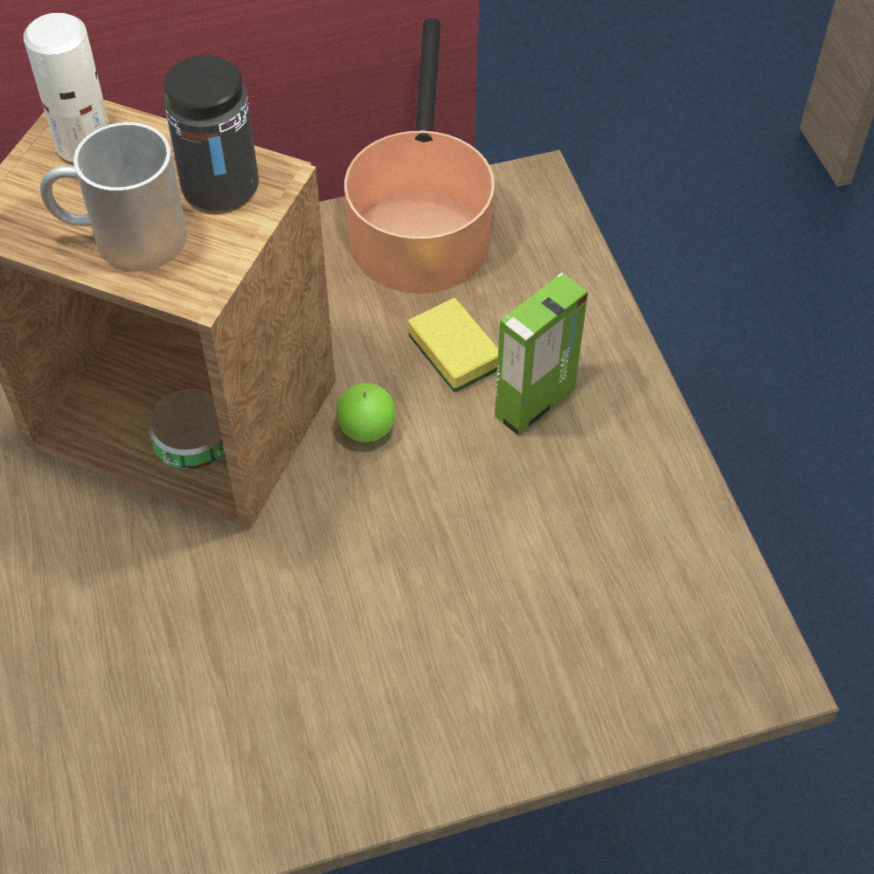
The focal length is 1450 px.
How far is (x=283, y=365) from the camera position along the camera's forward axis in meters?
1.42

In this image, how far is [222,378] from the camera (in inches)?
50.42

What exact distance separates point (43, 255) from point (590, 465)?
60.3 cm

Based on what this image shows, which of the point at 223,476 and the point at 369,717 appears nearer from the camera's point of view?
the point at 369,717

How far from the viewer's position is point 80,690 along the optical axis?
1383 millimetres

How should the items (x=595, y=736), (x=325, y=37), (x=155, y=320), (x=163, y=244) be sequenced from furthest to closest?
1. (x=325, y=37)
2. (x=155, y=320)
3. (x=595, y=736)
4. (x=163, y=244)

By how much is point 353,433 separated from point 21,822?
0.50m

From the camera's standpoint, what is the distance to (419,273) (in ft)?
5.38

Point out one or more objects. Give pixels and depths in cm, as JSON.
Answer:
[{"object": "jar", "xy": [211, 132], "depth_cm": 121.4}]

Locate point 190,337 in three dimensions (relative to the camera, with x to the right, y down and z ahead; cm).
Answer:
(-27.5, -11.1, 161.5)

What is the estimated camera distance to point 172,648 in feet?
4.62

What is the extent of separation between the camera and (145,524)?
1489 millimetres

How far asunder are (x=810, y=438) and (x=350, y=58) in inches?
42.37

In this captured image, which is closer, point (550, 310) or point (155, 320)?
point (550, 310)

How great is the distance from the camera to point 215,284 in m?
1.25

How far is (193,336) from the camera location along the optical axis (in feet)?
5.30

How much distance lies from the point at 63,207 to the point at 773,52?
2227 millimetres

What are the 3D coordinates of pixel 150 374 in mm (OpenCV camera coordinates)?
(-313, -68, 1585)
